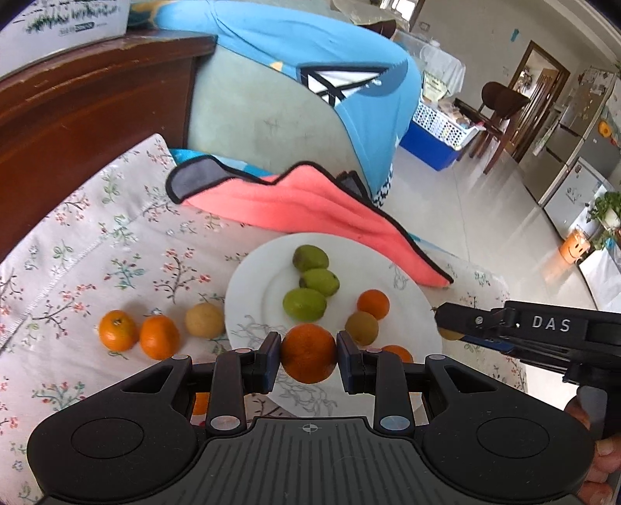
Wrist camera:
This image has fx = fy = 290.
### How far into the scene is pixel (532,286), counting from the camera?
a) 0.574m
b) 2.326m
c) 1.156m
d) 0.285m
c) 1.156m

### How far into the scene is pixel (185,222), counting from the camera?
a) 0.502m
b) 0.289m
b) 0.289m

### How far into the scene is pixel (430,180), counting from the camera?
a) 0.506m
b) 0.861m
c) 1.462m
c) 1.462m

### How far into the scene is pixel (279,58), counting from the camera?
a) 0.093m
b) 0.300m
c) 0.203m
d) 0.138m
b) 0.300m

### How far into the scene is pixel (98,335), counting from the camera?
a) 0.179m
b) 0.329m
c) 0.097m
a) 0.179m

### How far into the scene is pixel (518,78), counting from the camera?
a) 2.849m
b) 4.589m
a) 2.849m

